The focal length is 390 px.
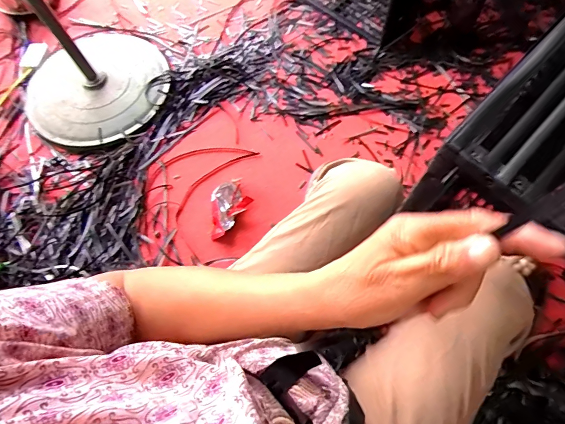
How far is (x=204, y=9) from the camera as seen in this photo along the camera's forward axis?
141.2 centimetres

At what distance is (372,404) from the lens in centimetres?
45.4

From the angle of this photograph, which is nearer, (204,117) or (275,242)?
(275,242)

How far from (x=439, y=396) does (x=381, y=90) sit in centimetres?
98.5

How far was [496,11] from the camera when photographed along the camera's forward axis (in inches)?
52.30

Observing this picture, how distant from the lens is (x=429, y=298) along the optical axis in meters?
0.244

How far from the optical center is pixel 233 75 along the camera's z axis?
4.157ft

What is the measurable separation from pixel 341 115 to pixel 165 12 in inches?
31.32

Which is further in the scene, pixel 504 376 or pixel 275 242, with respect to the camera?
pixel 504 376

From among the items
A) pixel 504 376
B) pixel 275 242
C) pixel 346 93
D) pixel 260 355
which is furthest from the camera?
pixel 346 93

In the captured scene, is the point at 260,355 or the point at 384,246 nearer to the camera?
the point at 384,246

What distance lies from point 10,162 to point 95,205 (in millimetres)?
358

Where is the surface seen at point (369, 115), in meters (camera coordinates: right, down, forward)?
(0.265, -0.295, 1.200)

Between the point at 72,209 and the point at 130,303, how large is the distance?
0.867 meters

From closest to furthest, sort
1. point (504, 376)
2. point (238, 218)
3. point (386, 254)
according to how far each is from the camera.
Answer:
point (386, 254), point (504, 376), point (238, 218)

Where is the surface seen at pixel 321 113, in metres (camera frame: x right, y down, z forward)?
(0.117, -0.299, 1.196)

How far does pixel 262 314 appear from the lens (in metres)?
0.304

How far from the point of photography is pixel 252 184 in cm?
111.7

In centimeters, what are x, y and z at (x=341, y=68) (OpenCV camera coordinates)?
(19.0, -45.7, 125.8)

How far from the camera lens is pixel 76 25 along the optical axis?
1452mm

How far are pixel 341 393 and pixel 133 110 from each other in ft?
3.472

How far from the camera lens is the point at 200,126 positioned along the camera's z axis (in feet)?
3.972

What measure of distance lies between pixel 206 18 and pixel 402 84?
28.73 inches
